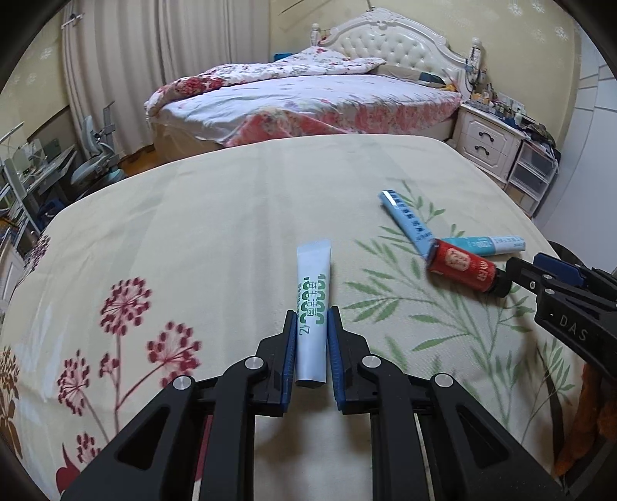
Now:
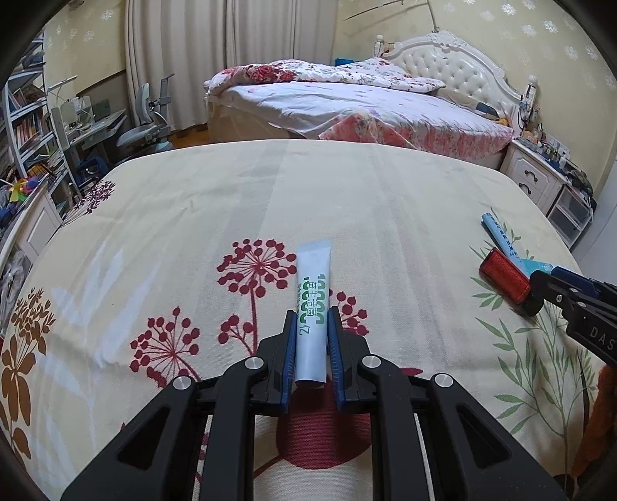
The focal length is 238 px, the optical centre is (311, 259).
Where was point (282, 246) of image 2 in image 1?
[143, 282]
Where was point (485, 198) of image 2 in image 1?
[397, 171]
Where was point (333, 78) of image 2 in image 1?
[264, 76]
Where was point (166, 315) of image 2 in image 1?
[73, 356]
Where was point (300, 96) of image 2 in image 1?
[222, 103]
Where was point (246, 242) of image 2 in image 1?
[120, 283]
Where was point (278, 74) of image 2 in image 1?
[206, 83]
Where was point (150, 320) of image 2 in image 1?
[65, 362]
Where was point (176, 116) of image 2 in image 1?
[123, 141]
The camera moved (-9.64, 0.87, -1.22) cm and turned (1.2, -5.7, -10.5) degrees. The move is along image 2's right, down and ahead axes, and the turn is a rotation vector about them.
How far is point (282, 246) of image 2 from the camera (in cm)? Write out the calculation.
Match in image 1: (143, 282)
Lens distortion: too large to triangulate
Depth ~ 17.7 cm
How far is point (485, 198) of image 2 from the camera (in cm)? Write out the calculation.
Match in image 1: (397, 171)
Lens distortion: too large to triangulate
Depth ~ 25.2 cm
